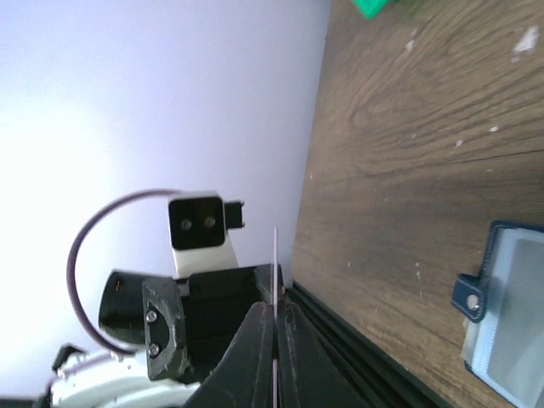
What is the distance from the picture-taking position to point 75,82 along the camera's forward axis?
673 mm

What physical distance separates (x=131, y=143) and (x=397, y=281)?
23.44 inches

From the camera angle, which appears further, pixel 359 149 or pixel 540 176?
pixel 359 149

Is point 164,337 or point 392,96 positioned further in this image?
point 392,96

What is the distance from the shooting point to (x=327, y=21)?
2.580 feet

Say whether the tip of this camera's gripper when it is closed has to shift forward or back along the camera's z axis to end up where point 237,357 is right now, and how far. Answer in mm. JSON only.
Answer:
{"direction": "back", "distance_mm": 32}

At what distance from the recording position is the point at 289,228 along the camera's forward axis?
2.493 ft

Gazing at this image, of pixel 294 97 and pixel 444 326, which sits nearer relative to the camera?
pixel 444 326

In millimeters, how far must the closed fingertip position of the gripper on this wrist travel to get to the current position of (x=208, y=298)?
159

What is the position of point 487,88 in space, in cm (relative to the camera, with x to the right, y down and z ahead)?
(16.4, -8.7, 24.8)

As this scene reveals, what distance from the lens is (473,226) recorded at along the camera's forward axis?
0.241m

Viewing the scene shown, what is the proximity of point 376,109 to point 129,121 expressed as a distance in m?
0.512

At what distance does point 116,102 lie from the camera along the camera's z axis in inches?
27.15

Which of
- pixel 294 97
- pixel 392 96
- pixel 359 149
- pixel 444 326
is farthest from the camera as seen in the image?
pixel 294 97

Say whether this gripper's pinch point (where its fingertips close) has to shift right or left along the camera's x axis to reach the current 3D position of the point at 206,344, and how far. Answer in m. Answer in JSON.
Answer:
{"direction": "left", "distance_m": 0.047}

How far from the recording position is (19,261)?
650 millimetres

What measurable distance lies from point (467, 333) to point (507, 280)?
51 mm

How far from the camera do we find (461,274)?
22.5cm

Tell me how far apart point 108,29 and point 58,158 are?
0.951 feet

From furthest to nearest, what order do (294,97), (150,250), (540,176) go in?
(294,97) > (150,250) > (540,176)

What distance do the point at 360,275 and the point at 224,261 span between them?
199 millimetres

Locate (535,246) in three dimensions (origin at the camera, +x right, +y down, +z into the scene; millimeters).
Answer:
(147, 24, 182)

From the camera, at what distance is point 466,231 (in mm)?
246

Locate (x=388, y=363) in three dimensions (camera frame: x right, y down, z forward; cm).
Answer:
(11.3, 15.4, 31.7)

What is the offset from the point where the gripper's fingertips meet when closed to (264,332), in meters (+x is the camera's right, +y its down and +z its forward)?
(-0.003, -0.005, -0.020)

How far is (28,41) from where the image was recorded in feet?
2.146

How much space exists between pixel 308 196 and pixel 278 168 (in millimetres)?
137
